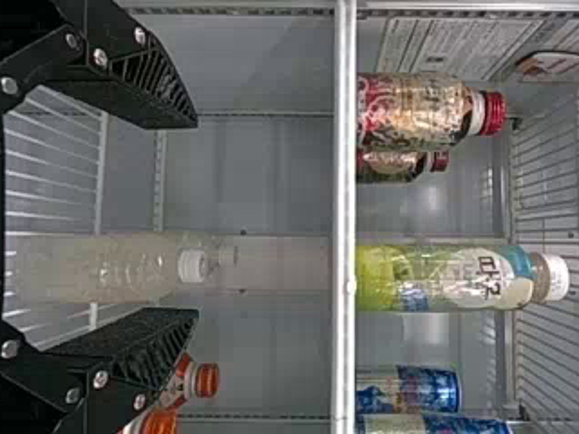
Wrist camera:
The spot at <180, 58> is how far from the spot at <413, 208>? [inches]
15.8 inches
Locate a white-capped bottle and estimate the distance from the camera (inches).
<107, 268>, 13.9 inches
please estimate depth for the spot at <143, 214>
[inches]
23.5 inches
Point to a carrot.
Carrot not visible
